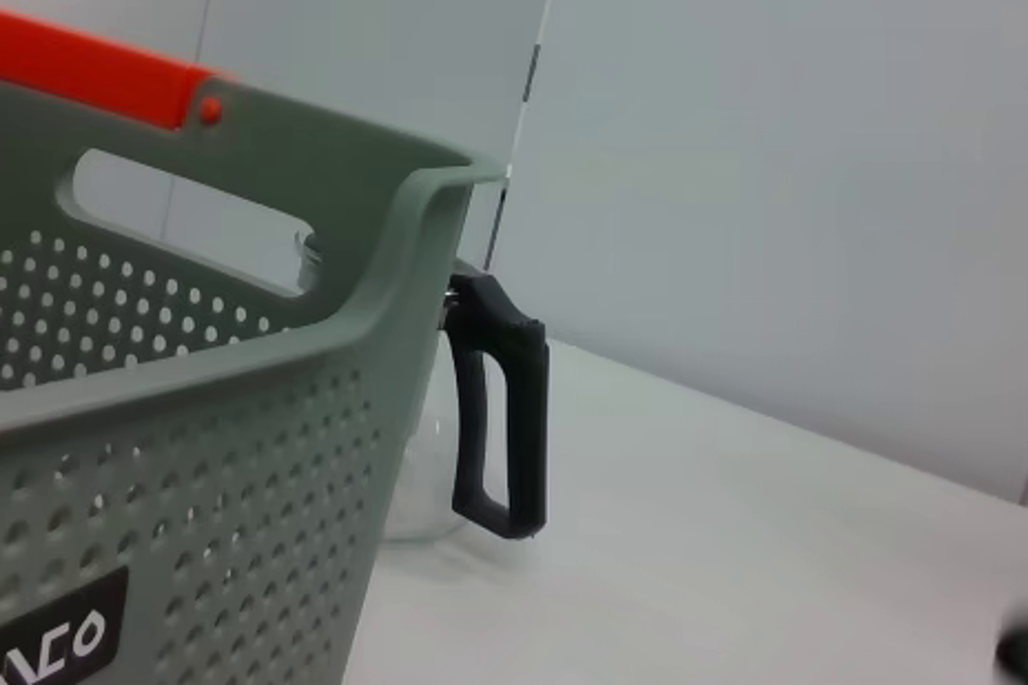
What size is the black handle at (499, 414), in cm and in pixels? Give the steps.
Actual span ≈ 10.8 cm
Edges: (493, 278), (506, 537)
Apparent span = √((506 − 493)² + (537 − 278)²) = 259 px
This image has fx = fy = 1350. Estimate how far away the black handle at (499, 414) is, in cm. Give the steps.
Distance = focal length × actual span / apparent span = 1350 × 10.8 / 259 = 56.3 cm
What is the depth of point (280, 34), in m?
0.71
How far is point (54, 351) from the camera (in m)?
0.48
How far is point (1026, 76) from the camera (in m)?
0.82
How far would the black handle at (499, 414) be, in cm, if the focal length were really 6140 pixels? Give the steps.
Distance = focal length × actual span / apparent span = 6140 × 10.8 / 259 = 256.0 cm
